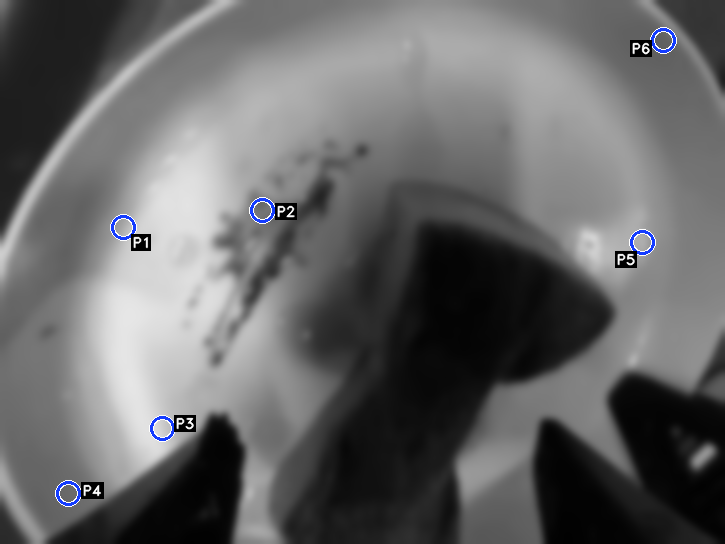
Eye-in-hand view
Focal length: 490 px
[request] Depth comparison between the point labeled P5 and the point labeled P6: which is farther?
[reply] point labeled P5
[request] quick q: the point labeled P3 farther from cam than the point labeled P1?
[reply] Yes
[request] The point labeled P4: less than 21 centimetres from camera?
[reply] Yes
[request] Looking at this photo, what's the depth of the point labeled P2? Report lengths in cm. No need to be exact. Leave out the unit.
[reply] 11
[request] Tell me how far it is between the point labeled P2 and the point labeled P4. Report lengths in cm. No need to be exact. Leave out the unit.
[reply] 8
